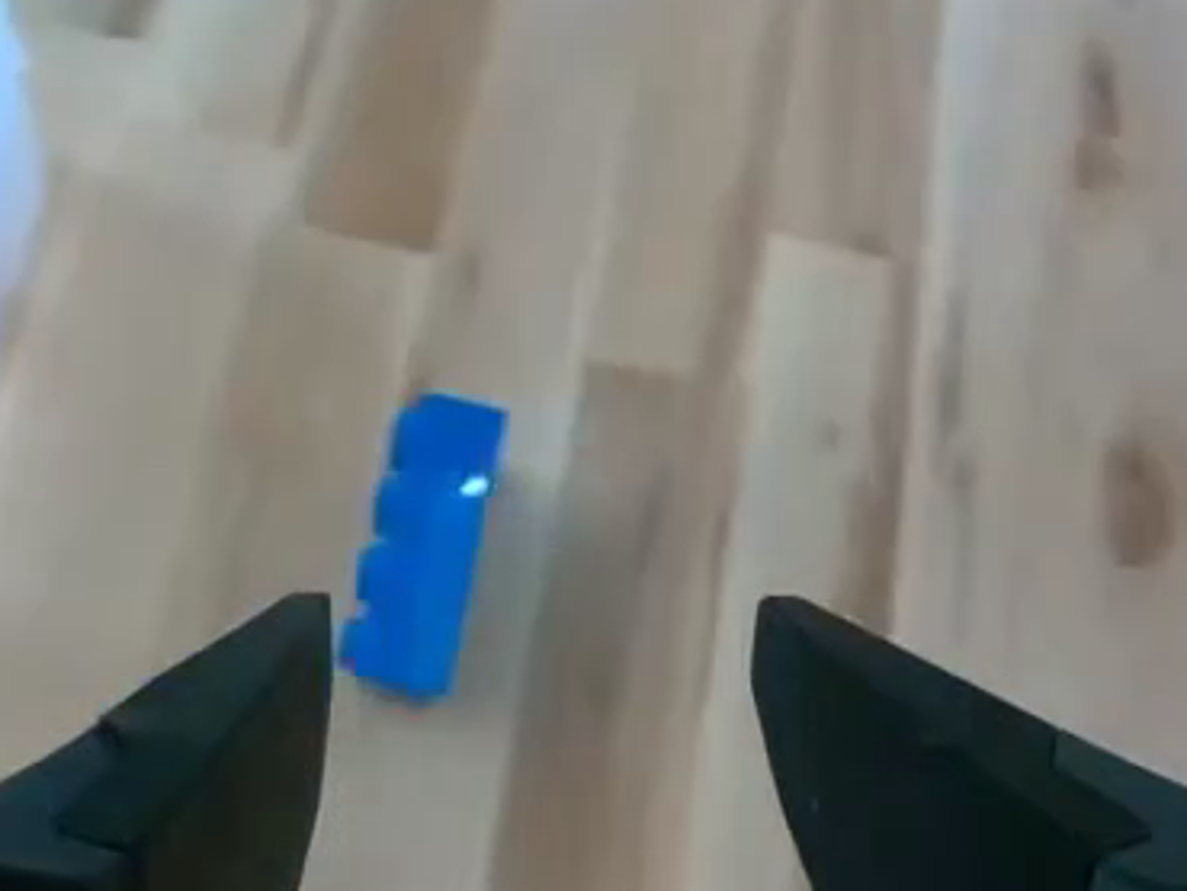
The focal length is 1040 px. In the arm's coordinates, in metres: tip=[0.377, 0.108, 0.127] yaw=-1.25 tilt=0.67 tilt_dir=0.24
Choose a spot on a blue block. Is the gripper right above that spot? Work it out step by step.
Blue block: at (405, 632)
Where the gripper would land: (474, 741)
Offset right in the picture ≈ -0.017 m
Offset up in the picture ≈ 0.019 m
Picture right, in the arm's axes = (cos(yaw), sin(yaw)) = (cos(-1.25), sin(-1.25)) = (0.315, -0.949)
Picture up, in the arm's axes = (-sin(yaw), cos(yaw)) = (0.949, 0.315)
Move = offset right * picture right + offset up * picture up = -0.017 * (0.315, -0.949) + 0.019 * (0.949, 0.315) = (0.013, 0.022) m
Target = tip + move = (0.377, 0.108) + (0.013, 0.022) = (0.390, 0.130) m
Distance to move = sqrt(0.013^2 + 0.022^2) = 0.026 m
Lined up (within 0.02 m)? 0.026 >= 0.02, so no
